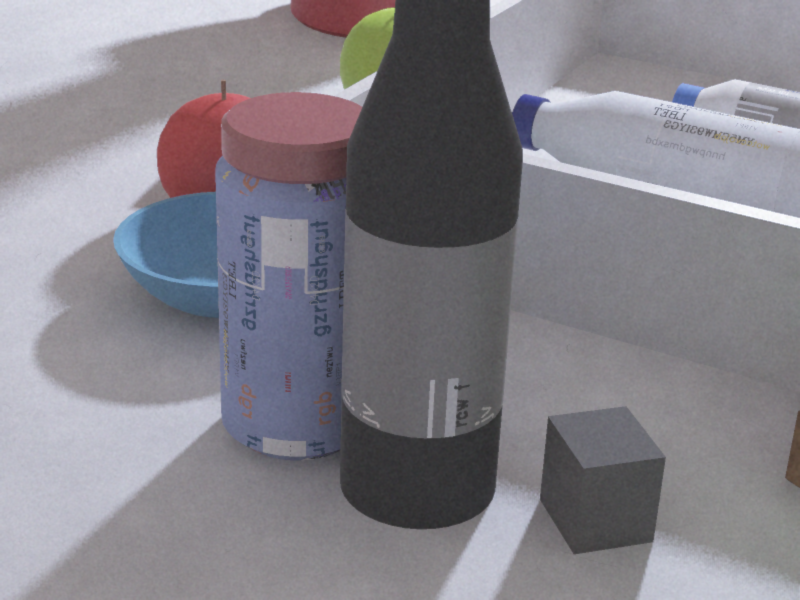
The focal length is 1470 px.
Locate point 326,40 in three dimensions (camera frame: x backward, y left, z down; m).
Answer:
(-1.031, 0.052, -0.182)

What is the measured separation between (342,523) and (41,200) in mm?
322

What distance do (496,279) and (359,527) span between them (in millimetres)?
109

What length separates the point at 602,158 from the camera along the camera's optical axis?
2.561 feet

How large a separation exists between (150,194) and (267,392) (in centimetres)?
26.7

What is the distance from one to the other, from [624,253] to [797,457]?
0.128 meters

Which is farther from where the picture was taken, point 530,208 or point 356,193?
point 530,208

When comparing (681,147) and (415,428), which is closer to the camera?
(415,428)

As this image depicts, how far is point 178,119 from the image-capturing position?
735mm

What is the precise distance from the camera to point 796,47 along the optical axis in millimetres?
952

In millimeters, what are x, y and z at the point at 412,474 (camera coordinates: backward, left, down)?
(-527, -4, 63)

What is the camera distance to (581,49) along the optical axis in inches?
38.95

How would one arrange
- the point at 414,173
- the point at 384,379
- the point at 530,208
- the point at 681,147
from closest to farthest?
the point at 414,173 < the point at 384,379 < the point at 530,208 < the point at 681,147

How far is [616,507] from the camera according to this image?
523 millimetres

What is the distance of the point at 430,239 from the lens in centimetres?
48.2

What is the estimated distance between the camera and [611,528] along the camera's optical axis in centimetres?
52.7

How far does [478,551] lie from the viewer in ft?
1.732
